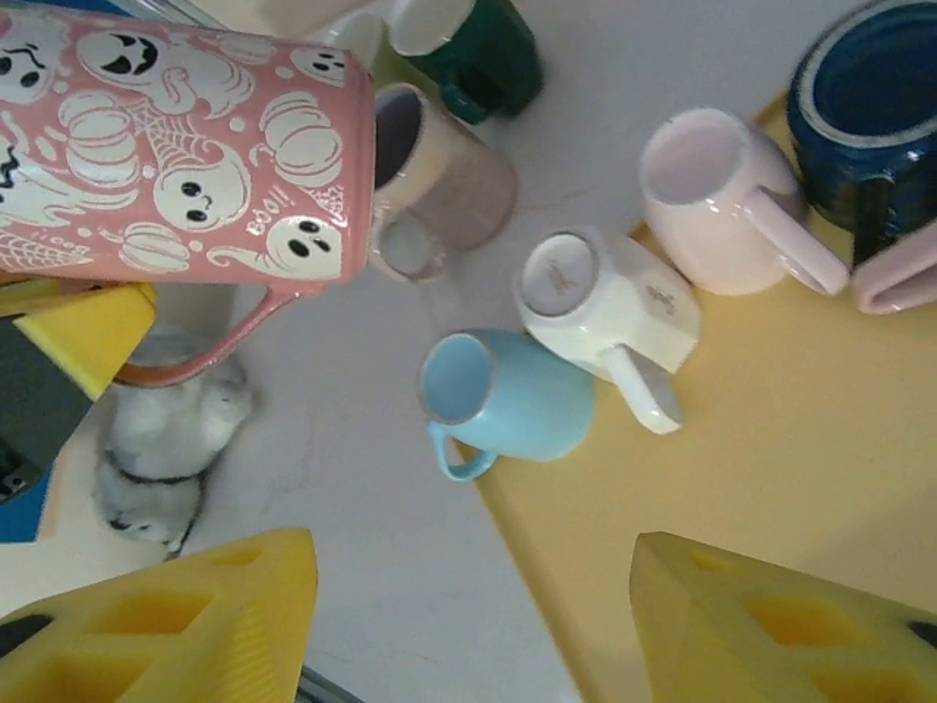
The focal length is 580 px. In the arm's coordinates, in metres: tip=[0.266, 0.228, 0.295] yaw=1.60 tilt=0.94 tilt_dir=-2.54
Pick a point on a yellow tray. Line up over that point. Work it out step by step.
Yellow tray: pixel (762, 441)
Spot straight below the gripper: (780, 531)
Error right in the image ≈ -0.004 m
Error up in the image ≈ 0.049 m
Image right, in the arm's axes = (cos(yaw), sin(yaw)) = (cos(1.60), sin(1.60)) = (-0.029, 1.000)
Image up, in the arm's axes = (-sin(yaw), cos(yaw)) = (-1.000, -0.029)
Move = error right × image right + error up × image up = -0.004 × (-0.029, 1.000) + 0.049 × (-1.000, -0.029) = (-0.049, -0.005) m
Goal = tip + move = (0.266, 0.228) + (-0.049, -0.005) = (0.217, 0.223) m
Distance to move = √((-0.049)² + (-0.005)²) = 0.049 m
Already lined up (within 0.02 m)? 0.049 ≥ 0.02, so no
